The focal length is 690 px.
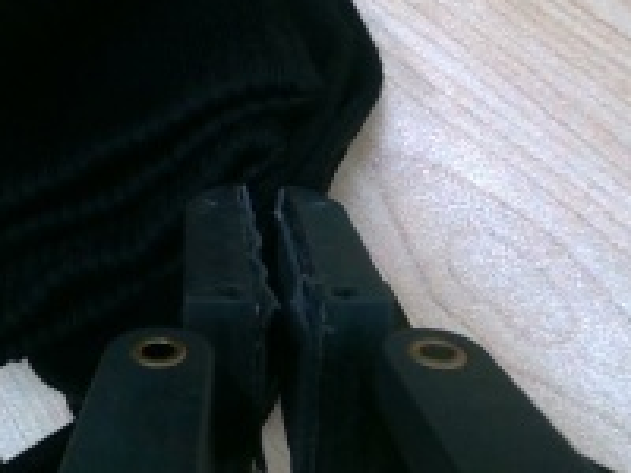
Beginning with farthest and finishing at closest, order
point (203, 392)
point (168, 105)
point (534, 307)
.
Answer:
point (534, 307), point (168, 105), point (203, 392)

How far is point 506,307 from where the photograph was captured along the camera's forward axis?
127 mm

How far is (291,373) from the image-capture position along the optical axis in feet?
0.258

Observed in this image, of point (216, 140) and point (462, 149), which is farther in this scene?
point (462, 149)

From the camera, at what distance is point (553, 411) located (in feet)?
0.407

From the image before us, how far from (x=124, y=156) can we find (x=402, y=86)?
0.059 metres

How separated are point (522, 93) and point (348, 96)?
3.3cm

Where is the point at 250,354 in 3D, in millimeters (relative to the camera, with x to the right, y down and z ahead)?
(-7, 12, 72)

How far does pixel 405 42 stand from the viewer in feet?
0.442

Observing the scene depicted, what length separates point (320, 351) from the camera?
0.223ft

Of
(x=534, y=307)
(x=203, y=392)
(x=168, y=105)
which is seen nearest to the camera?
(x=203, y=392)

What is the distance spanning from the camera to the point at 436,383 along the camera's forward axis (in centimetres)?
6.4

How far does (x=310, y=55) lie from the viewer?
0.105m

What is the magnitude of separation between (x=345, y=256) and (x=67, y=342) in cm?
5.4

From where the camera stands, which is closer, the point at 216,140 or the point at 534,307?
the point at 216,140

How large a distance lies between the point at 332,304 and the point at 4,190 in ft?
0.192

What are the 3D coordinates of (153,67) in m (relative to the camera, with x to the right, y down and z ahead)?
(-0.024, -0.025, 0.100)

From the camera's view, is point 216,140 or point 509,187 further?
point 509,187

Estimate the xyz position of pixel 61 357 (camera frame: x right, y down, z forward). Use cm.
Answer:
(-4.0, 1.9, 10.5)

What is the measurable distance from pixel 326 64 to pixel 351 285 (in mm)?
52

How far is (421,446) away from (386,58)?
3.57 inches

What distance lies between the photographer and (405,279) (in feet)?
0.423

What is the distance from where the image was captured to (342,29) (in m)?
0.114
